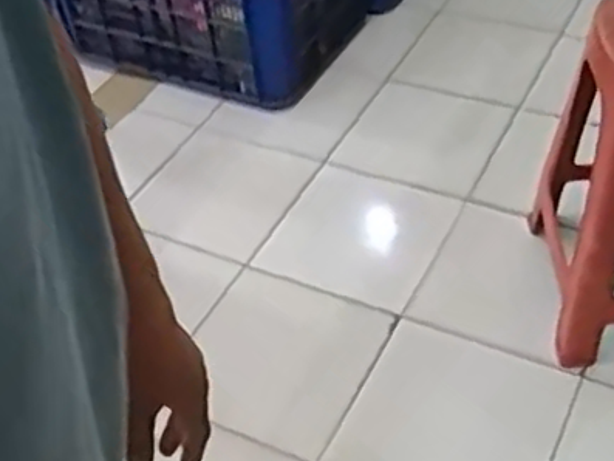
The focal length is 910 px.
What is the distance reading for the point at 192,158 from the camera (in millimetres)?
1768

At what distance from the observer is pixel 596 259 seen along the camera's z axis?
129.3cm

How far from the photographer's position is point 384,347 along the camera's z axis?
1.46 meters

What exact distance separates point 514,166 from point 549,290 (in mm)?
329

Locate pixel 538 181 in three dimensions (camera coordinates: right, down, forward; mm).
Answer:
(406, -85, 1578)

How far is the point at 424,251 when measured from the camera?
158.5cm

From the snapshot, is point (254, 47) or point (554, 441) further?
point (254, 47)

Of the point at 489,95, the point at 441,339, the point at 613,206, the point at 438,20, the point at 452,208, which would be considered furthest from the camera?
the point at 438,20

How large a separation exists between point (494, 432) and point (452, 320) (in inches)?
7.45

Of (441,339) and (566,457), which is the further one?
(441,339)

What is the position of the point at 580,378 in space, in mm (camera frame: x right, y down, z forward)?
(405, 218, 1347)

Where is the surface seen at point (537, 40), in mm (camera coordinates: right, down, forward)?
(531, -436, 2061)

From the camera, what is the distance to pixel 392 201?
66.19 inches

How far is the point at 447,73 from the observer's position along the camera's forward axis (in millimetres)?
1965

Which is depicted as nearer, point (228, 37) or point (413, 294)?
point (413, 294)

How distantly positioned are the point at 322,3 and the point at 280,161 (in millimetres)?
334

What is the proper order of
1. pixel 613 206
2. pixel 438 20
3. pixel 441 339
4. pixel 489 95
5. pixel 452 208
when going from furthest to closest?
pixel 438 20 > pixel 489 95 > pixel 452 208 > pixel 441 339 > pixel 613 206

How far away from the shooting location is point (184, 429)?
604mm

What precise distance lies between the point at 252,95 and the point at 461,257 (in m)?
0.56

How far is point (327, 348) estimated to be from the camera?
59.17 inches

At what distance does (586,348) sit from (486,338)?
151 millimetres

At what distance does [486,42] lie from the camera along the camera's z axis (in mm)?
2048

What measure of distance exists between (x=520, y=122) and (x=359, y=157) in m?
0.35
